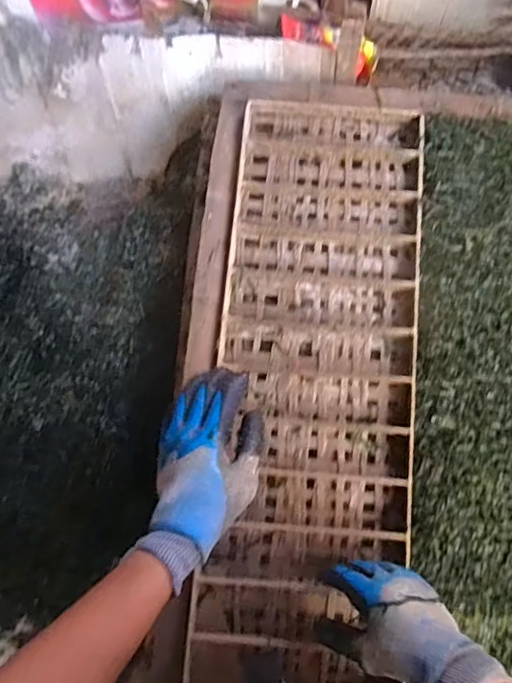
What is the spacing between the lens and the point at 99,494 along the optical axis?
685mm

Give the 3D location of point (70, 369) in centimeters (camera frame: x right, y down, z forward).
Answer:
(-22.7, 3.8, 70.5)

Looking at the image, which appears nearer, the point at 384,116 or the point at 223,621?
the point at 223,621

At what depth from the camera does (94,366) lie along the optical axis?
717mm

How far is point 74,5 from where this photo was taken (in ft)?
2.696

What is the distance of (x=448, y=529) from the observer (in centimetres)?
57.9

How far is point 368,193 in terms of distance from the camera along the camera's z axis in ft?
2.384

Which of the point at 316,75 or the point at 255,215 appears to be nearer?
the point at 255,215

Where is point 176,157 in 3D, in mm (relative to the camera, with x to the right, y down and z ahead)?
(-126, -297, 950)

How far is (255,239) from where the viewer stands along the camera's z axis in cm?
71.7

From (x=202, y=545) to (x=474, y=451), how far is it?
0.328m

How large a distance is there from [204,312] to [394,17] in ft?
1.877

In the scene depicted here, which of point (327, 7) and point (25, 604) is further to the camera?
point (327, 7)

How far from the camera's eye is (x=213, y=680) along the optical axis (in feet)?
1.885

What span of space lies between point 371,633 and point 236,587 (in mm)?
177

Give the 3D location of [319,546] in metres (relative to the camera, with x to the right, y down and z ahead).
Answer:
(0.072, 0.233, 0.599)

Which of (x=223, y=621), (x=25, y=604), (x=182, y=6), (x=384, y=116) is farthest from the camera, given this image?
(x=182, y=6)

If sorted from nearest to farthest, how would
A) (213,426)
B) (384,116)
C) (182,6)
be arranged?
(213,426)
(384,116)
(182,6)

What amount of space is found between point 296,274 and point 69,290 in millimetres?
321

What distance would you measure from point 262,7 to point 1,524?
768mm

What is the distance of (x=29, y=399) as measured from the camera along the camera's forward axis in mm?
661

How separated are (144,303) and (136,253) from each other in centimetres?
7.9

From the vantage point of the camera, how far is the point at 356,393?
652mm
